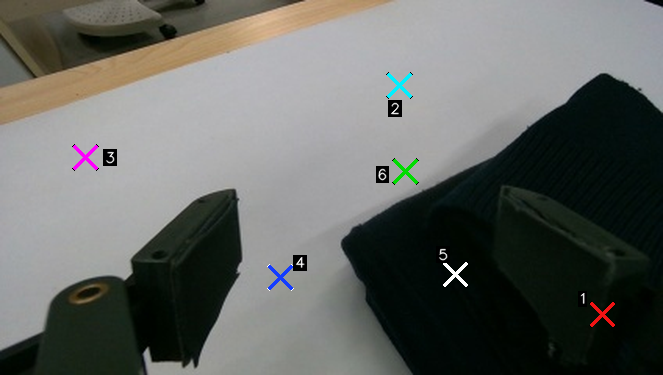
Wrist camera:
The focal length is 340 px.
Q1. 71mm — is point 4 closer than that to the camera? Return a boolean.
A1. False

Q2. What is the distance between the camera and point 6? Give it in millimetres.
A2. 209

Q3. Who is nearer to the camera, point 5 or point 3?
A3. point 5

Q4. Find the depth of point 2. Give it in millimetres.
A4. 265

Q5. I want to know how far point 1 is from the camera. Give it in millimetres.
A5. 63

